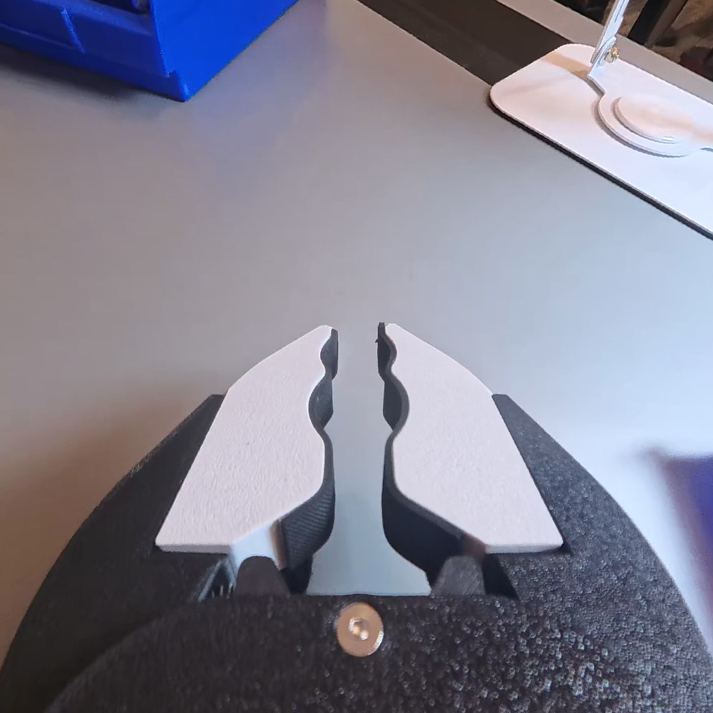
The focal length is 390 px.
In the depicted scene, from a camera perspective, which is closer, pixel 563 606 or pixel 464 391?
pixel 563 606

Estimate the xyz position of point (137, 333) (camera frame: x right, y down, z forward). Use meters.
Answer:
(-0.107, -0.012, 0.193)

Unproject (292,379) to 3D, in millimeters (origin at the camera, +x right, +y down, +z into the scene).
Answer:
(-16, 6, 101)

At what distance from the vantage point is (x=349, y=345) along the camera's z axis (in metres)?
0.20

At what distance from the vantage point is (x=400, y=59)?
33.9 centimetres

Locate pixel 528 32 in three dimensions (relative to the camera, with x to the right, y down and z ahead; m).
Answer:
(0.170, -0.319, 0.382)

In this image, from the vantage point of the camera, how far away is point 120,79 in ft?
0.92

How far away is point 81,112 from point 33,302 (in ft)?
0.53

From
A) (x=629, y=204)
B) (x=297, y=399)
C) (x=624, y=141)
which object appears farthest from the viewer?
(x=624, y=141)

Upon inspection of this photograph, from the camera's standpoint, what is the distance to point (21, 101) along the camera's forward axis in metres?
0.27

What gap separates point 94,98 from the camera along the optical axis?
0.28 metres

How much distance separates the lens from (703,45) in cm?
210.7

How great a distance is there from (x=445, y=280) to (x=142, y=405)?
6.63 inches

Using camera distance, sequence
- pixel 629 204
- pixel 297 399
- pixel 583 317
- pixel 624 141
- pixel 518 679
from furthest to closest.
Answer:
pixel 624 141 > pixel 629 204 > pixel 583 317 > pixel 297 399 > pixel 518 679

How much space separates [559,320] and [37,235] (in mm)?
292

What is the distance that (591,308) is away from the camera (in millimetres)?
224

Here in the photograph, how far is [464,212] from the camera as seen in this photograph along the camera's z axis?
253mm

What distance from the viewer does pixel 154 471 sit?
0.248 ft

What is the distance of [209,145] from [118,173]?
60 millimetres

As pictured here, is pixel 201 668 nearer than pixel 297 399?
Yes

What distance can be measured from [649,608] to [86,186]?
305 mm

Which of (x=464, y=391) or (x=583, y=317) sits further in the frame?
(x=583, y=317)

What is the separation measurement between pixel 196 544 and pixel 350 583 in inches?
4.15
